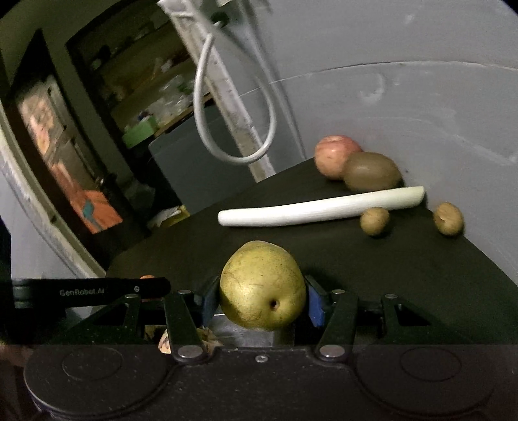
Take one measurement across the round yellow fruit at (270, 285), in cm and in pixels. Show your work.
Real span ≈ 4.5 cm
Edges: (220, 280), (305, 290)
Apparent span = √((305 - 220)² + (290 - 280)²) = 86 px
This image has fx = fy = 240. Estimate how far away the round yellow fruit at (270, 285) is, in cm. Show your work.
Depth = focal length × real span / apparent span = 240 × 4.5 / 86 = 12.6 cm
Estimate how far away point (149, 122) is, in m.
1.58
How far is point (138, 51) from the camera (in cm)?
136.8
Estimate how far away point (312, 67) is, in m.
0.30
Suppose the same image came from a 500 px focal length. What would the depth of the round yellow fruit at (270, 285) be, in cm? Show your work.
Depth = focal length × real span / apparent span = 500 × 4.5 / 86 = 26.2 cm
